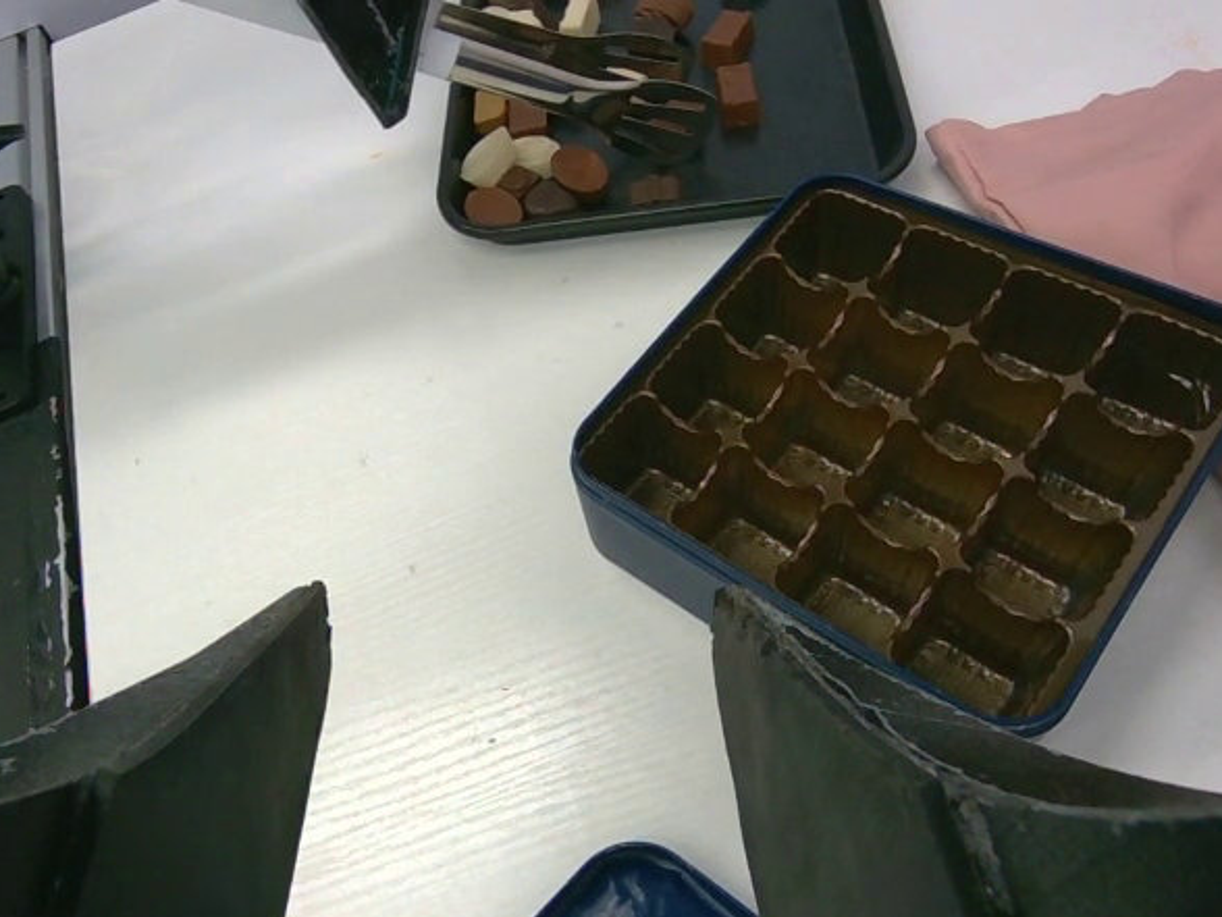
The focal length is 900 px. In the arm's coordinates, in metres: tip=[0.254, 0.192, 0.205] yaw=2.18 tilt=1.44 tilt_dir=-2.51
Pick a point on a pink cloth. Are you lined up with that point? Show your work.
Pink cloth: pixel (1220, 177)
Going straight down, the gripper lands at: (620, 838)
Offset right in the image ≈ 0.267 m
Offset up in the image ≈ 0.244 m
Image right, in the arm's axes = (cos(yaw), sin(yaw)) = (cos(2.18), sin(2.18)) = (-0.572, 0.820)
Image up, in the arm's axes = (-sin(yaw), cos(yaw)) = (-0.820, -0.572)
Move = offset right · image right + offset up · image up = 0.267 · (-0.572, 0.820) + 0.244 · (-0.820, -0.572) = (-0.353, 0.079) m
Goal = tip + move = (0.254, 0.192) + (-0.353, 0.079) = (-0.099, 0.271) m
Distance to move = √((-0.353)² + 0.079²) = 0.362 m
Lined up (within 0.02 m)? 0.362 ≥ 0.02, so no
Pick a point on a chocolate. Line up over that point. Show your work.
Chocolate: pixel (736, 92)
Going straight down, the gripper lands at: (620, 838)
Offset right in the image ≈ 0.085 m
Offset up in the image ≈ 0.375 m
Image right, in the arm's axes = (cos(yaw), sin(yaw)) = (cos(2.18), sin(2.18)) = (-0.572, 0.820)
Image up, in the arm's axes = (-sin(yaw), cos(yaw)) = (-0.820, -0.572)
Move = offset right · image right + offset up · image up = 0.085 · (-0.572, 0.820) + 0.375 · (-0.820, -0.572) = (-0.356, -0.145) m
Goal = tip + move = (0.254, 0.192) + (-0.356, -0.145) = (-0.102, 0.047) m
Distance to move = √((-0.356)² + (-0.145)²) = 0.384 m
Lined up already (within 0.02 m)? 0.384 ≥ 0.02, so no
